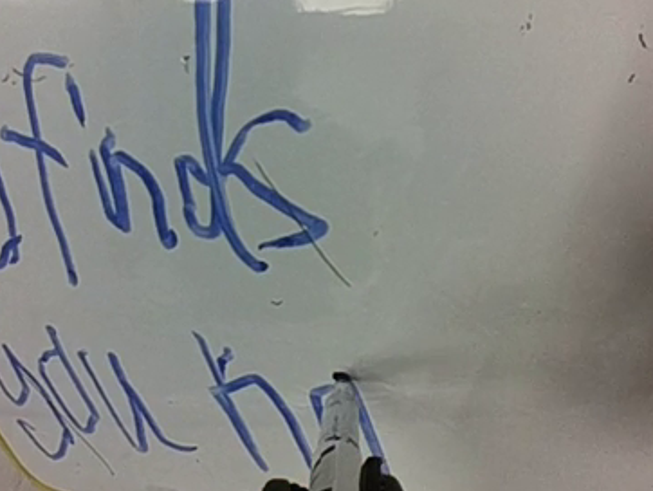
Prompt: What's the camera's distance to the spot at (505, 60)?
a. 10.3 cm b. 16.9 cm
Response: a

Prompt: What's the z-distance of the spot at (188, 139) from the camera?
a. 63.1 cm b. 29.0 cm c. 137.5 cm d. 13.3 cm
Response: d

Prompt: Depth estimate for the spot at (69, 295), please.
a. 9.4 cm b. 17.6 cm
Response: b

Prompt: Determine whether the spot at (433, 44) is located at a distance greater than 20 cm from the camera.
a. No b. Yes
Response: a

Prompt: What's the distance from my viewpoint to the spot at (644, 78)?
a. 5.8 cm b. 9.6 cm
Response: b

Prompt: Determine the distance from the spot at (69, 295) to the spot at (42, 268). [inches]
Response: 0.5 in

